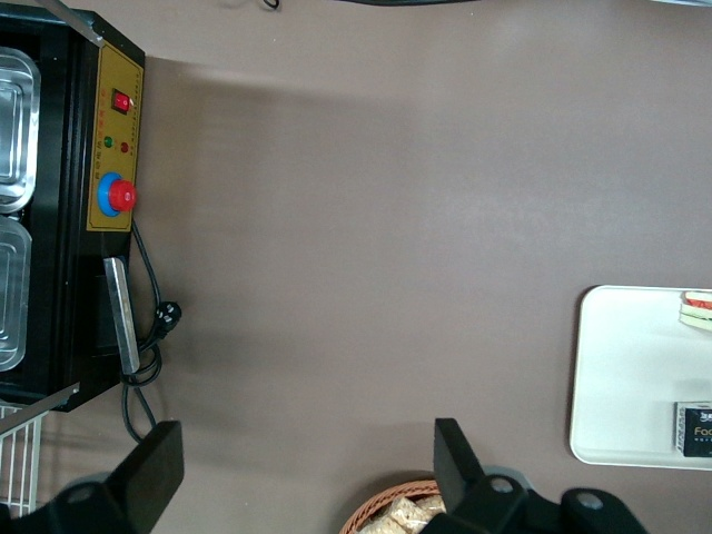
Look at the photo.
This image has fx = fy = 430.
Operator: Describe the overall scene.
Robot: A plain greyish-brown surface is seen from above, with a black machine and its coiled cable on the left and a pale tray partly in view on the right. A wicker basket sits at the bottom edge, between dark parts of a gripper. Most of the middle of the surface is empty.
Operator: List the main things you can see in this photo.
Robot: There is a black machine with a control panel and a cable, a pale tray with a sandwich and a small dark box, a wicker basket with wrapped items, a white wire rack, and black gripper parts.
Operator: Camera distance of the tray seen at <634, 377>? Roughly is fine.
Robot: about 24 inches
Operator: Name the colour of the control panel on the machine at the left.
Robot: Yellow-gold
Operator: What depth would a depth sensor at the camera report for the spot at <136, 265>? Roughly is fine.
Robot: about 24 inches
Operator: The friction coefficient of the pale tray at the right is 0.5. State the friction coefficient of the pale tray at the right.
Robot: The friction coefficient of the pale tray is 0.5.
